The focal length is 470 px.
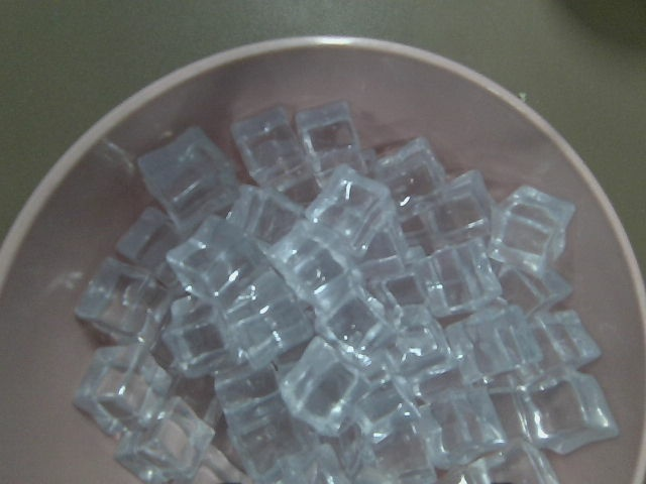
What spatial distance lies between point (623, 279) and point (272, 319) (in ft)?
0.398

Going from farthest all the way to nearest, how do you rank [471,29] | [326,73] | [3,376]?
[471,29] > [326,73] > [3,376]

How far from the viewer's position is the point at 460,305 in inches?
7.01

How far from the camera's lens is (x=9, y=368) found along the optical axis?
0.397 feet

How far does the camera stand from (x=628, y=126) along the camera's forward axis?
0.281 m

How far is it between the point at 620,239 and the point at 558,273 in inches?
0.94

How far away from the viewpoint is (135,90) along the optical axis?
0.218 meters

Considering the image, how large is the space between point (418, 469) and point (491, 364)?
0.048 m

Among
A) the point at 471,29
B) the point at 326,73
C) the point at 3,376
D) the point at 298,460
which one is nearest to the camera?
the point at 3,376

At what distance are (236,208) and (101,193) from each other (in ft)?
0.145

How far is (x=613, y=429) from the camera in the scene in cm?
15.8

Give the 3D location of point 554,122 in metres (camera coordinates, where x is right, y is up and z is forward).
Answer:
(0.133, 0.068, 0.270)

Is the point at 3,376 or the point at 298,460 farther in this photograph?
the point at 298,460

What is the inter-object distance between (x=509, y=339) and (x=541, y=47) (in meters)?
0.187

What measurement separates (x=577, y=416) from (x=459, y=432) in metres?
0.041

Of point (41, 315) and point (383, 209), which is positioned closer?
point (41, 315)

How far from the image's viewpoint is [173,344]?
16.1 centimetres

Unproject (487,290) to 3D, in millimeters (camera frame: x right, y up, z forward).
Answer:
(62, -19, 178)

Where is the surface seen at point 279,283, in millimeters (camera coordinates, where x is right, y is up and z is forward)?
(-16, -15, 162)

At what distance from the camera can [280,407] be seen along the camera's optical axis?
16.9cm

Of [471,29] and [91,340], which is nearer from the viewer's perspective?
[91,340]

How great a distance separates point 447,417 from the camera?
177 mm

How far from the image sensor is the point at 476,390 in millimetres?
177
